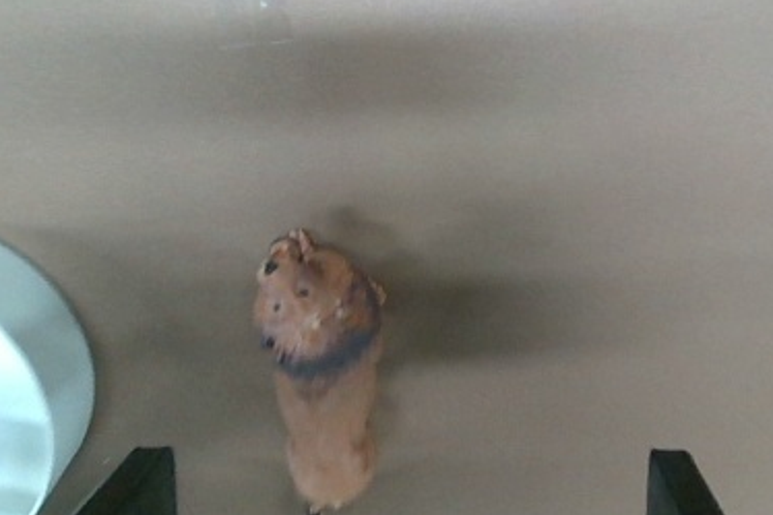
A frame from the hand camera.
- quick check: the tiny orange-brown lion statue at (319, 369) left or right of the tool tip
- The tiny orange-brown lion statue at (319, 369) is positioned to the gripper's left.
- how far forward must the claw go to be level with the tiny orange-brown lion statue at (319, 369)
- The approach-axis offset between the TCP and the tiny orange-brown lion statue at (319, 369) is 1.9 inches.
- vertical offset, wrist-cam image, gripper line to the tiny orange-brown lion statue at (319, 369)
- Aligning the fingers with the tiny orange-brown lion statue at (319, 369), as seen in the wrist camera, takes a vertical move of 0.2 inches up.
